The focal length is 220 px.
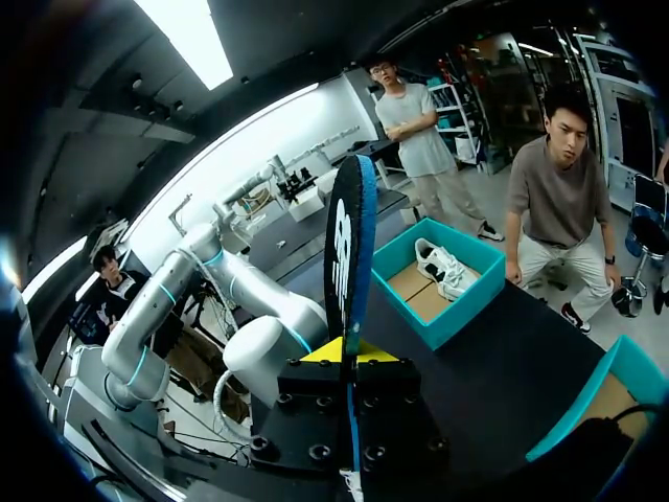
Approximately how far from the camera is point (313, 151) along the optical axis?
3554mm

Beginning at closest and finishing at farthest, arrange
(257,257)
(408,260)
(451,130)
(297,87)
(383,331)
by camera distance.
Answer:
(383,331), (408,260), (257,257), (451,130), (297,87)

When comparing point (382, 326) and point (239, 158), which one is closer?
point (382, 326)

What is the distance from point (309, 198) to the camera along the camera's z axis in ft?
6.30

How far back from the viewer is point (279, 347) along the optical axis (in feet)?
0.74

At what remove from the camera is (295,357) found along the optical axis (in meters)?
0.24

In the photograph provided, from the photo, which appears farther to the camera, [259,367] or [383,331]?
[383,331]

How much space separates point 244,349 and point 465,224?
2.03 meters

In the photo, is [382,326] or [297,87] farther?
[297,87]

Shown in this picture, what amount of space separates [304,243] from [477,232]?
1.48 meters

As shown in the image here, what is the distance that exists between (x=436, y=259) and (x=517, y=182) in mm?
578

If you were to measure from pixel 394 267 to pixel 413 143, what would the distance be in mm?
1063

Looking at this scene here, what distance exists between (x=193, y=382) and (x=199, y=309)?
771 mm

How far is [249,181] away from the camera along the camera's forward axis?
1391 millimetres

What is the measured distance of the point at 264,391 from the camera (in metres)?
0.21

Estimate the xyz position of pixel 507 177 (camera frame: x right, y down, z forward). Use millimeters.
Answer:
(2197, -1126, 2365)

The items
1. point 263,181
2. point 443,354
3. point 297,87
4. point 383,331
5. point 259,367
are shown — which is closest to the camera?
point 259,367

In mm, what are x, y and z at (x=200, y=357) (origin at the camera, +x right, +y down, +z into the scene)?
(-1148, 759, 1253)

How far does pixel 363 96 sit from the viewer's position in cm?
395.4

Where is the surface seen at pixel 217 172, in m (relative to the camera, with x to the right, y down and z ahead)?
(-2.798, -1.793, 3.751)

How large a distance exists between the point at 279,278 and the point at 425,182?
1261 mm

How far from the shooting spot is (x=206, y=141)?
3.33 m

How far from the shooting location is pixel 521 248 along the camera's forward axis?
2.970 ft
